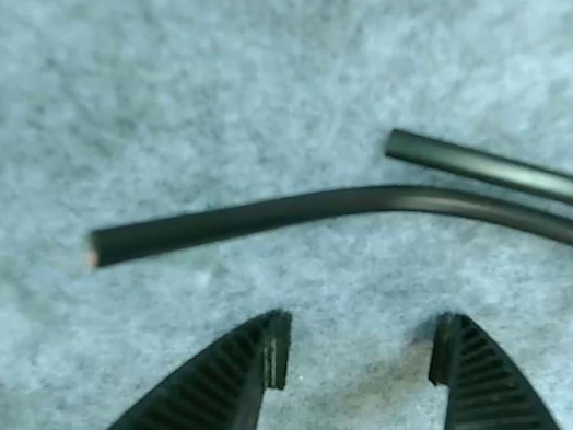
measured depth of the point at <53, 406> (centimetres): 19.7
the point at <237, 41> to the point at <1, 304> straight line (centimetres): 12.0
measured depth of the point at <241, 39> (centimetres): 13.3
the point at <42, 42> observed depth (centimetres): 13.3
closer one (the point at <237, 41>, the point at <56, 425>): point at <237, 41>
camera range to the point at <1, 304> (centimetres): 17.3
